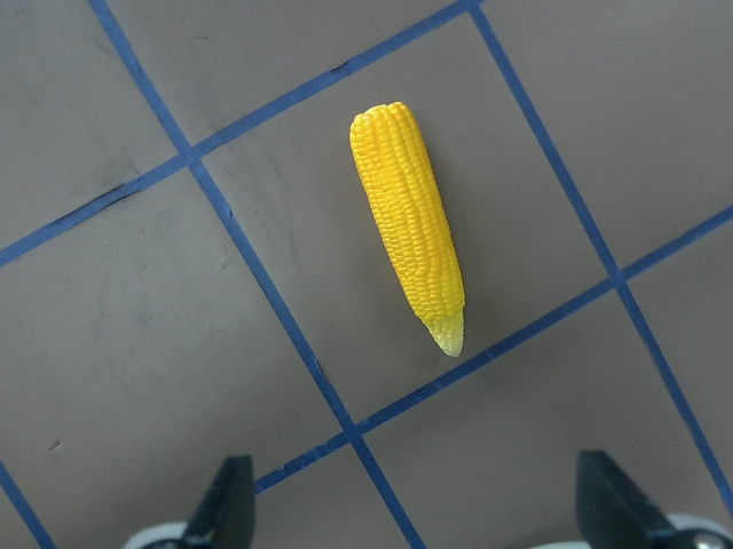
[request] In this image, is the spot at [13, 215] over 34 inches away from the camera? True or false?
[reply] False
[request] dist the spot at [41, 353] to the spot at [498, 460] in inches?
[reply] 13.8
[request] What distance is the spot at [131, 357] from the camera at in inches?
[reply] 15.3
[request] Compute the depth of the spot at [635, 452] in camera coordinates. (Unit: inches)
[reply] 16.6
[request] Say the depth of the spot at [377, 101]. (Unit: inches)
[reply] 15.5
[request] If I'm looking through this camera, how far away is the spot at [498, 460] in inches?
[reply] 16.3
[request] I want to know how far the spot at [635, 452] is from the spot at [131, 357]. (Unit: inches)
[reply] 15.6
